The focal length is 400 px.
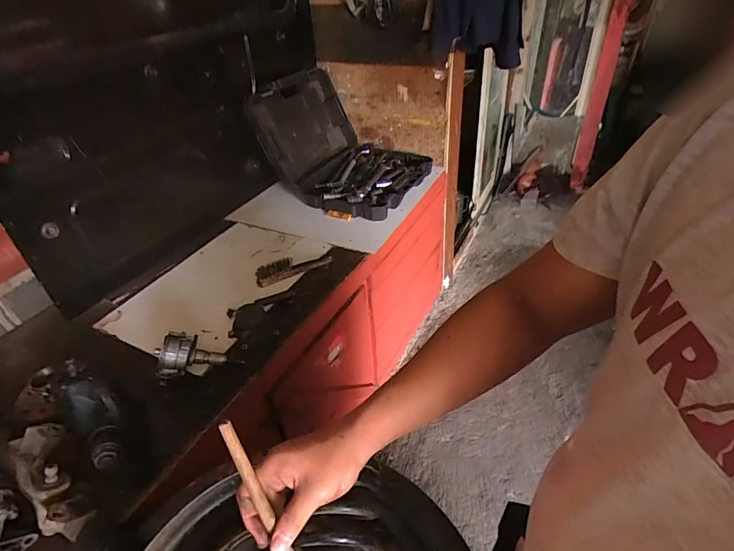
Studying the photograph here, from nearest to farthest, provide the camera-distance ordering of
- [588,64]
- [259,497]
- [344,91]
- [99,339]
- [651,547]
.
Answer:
[651,547]
[259,497]
[99,339]
[344,91]
[588,64]

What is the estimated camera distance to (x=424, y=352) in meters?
0.407

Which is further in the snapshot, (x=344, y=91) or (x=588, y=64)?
(x=588, y=64)

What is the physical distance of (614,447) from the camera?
24.5cm

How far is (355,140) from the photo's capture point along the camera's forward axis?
62.02 inches

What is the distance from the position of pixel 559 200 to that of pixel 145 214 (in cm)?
223.5

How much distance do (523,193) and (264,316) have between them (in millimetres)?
2077

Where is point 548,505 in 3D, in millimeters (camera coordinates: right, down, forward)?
(140, 177, 311)

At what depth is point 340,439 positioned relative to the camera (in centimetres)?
37.5

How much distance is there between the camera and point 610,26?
195.3 cm

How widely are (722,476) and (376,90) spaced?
1.503 metres

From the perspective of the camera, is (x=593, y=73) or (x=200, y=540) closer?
(x=200, y=540)

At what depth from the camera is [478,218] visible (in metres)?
2.312

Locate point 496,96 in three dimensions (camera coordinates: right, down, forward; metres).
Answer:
(0.695, -0.965, 2.174)

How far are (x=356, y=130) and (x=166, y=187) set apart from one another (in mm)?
764

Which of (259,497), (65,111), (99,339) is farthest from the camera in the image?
(99,339)

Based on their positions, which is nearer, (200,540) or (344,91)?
(200,540)

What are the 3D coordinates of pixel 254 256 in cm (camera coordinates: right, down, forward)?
(-32.7, -5.5, 117.4)

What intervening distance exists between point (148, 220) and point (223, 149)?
1.030 feet

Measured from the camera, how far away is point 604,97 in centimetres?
216.9

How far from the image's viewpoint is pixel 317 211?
4.357 ft

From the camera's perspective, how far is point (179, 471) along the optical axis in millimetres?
698
